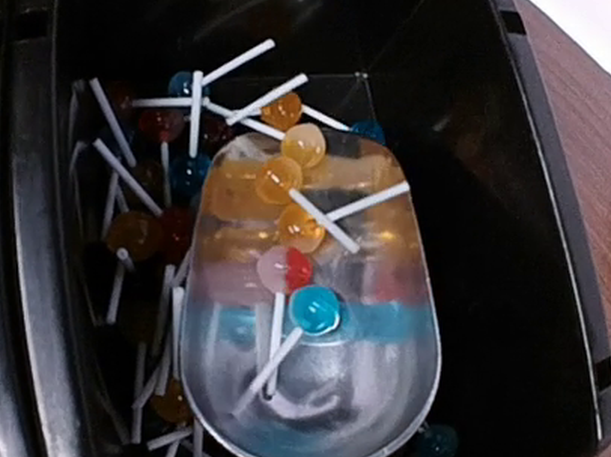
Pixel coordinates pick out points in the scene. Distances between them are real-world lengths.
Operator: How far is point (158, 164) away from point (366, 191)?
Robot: About 6.4 cm.
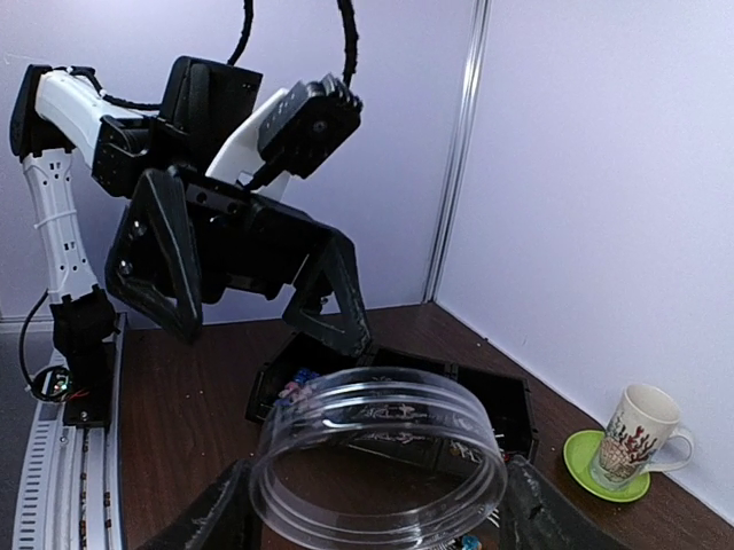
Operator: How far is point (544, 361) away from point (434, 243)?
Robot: About 40.8 cm.
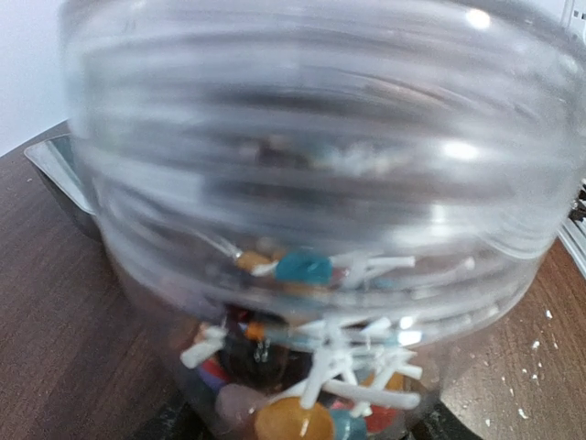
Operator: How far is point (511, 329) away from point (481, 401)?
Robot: About 5.4 cm.
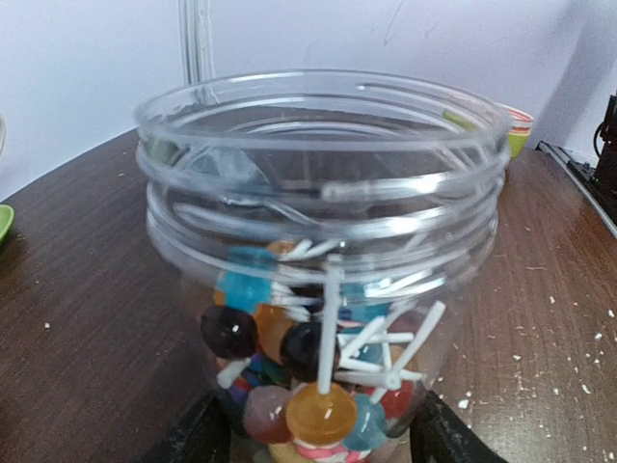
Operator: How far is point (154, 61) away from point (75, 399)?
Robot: About 62.0 cm.
